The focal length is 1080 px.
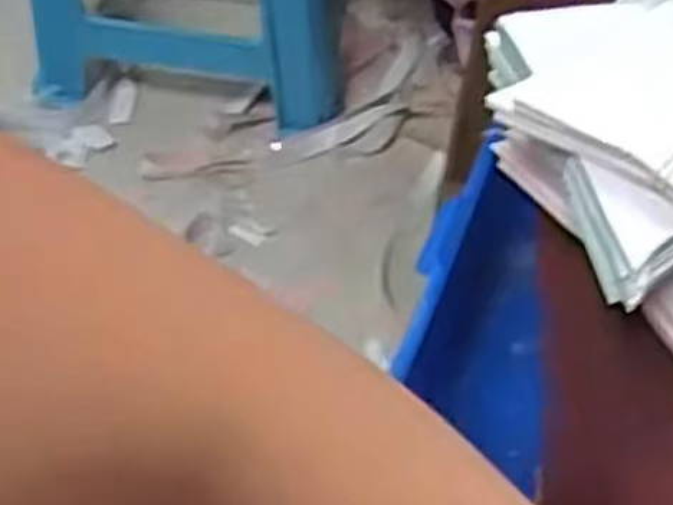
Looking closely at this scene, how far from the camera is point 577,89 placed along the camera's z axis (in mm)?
399

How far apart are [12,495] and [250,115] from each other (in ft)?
3.92

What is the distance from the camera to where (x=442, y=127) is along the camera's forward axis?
130.5cm

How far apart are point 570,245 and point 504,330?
0.59 m

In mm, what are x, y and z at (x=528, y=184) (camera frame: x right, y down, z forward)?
(82, -29, 453)

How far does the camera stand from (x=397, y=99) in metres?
1.31

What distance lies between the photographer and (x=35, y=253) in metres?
0.16

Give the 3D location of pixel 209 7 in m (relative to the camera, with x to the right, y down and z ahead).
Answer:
(-0.172, -0.331, 1.472)

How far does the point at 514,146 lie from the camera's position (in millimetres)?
463

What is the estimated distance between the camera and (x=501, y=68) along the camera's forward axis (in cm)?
46.3

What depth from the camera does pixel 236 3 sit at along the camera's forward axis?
1474mm

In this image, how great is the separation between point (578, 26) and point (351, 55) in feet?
3.08

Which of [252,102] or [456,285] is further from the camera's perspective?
[252,102]

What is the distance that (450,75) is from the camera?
1.32 m

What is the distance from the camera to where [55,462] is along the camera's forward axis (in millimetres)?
163

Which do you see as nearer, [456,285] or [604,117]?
[604,117]

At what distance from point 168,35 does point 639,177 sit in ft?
3.19

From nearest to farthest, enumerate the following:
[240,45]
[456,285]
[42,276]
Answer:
[42,276]
[456,285]
[240,45]

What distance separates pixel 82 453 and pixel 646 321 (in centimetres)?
29.9

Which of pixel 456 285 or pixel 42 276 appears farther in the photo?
pixel 456 285

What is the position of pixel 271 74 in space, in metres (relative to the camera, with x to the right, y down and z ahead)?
(-0.077, -0.212, 1.286)

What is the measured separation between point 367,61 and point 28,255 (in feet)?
3.99

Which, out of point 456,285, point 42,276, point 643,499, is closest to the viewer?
point 42,276
